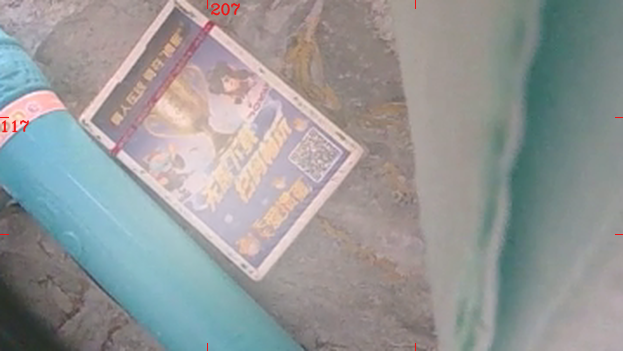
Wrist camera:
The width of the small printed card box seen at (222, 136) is 6cm.
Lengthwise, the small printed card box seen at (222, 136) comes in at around 9cm.
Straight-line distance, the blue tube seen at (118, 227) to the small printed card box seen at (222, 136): 5cm.
